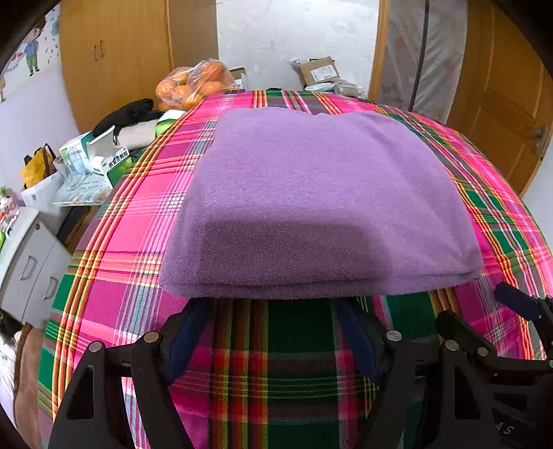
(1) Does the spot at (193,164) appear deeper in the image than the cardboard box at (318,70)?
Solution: no
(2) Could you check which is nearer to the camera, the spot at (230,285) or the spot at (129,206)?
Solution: spot at (230,285)
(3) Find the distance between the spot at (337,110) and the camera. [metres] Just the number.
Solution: 0.373
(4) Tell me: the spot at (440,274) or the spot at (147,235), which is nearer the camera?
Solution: spot at (440,274)
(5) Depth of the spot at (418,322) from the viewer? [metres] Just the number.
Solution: 0.121
